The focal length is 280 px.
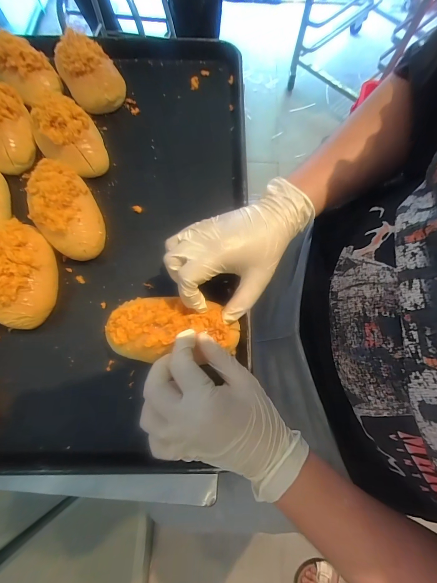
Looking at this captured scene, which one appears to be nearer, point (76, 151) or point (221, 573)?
point (76, 151)

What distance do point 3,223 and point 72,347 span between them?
0.157 metres

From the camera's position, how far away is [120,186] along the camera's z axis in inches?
15.74

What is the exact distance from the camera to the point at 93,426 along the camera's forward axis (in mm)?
299

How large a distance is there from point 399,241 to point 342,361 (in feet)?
0.427

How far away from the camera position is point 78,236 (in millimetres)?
331

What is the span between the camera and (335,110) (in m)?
1.390

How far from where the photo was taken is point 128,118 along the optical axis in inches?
17.47

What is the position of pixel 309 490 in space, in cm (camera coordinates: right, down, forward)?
(7.4, 16.1, 22.5)

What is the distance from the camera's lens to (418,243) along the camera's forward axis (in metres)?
0.205

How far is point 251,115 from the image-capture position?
4.810 ft

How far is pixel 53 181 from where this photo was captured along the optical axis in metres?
0.321

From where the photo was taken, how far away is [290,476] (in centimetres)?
22.1

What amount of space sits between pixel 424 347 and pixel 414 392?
0.034m

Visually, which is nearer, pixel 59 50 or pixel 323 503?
pixel 323 503

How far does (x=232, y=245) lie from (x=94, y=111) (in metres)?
0.362

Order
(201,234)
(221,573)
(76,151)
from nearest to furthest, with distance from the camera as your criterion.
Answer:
(201,234) → (76,151) → (221,573)

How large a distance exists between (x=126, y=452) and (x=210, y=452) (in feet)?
0.382

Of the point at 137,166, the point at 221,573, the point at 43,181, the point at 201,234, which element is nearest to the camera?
the point at 201,234

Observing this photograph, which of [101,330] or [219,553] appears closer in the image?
[101,330]

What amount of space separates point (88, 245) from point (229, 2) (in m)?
1.927

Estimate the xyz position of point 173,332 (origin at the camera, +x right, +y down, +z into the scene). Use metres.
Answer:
(-0.045, 0.042, 0.280)

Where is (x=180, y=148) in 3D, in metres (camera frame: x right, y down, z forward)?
(-0.057, -0.215, 0.420)
